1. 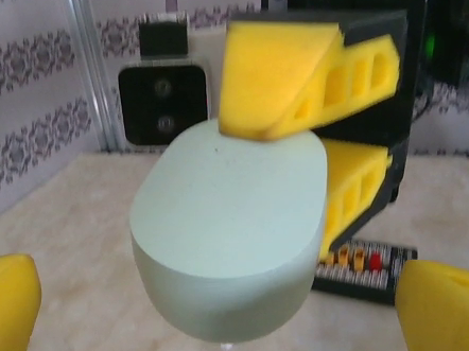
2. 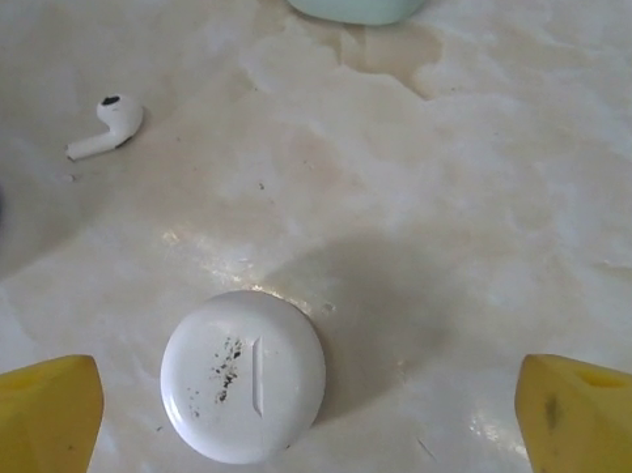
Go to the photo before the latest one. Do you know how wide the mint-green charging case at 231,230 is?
Approximately 38 mm.

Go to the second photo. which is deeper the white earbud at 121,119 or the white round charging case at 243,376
The white earbud, by depth.

